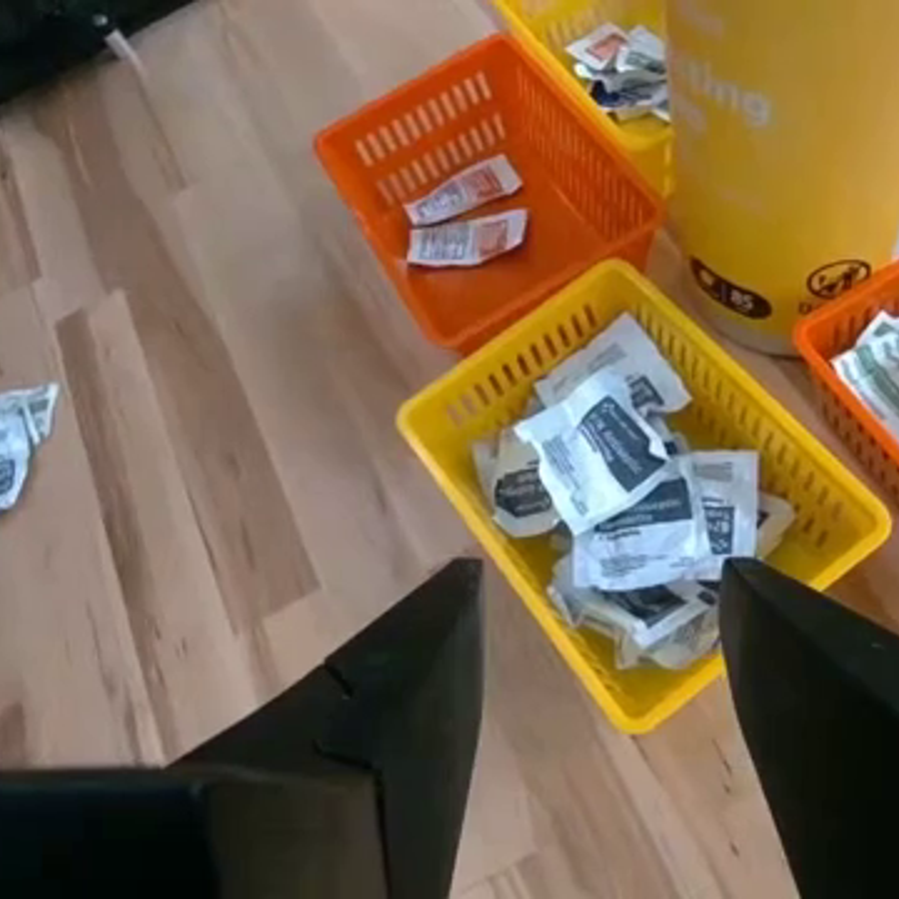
[request] Please determine whether the yellow basket located at [468, 403] exceeds 10 cm in straight-line distance from the gripper's fingertips. Return JSON.
[reply] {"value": true}
[request] Do your fingertips sit left of the packet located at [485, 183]? Return JSON.
[reply] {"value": false}
[request] Should the yellow basket located at [468, 403] go down or up in the frame in order to reach the packet? Return JSON.
[reply] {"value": "up"}
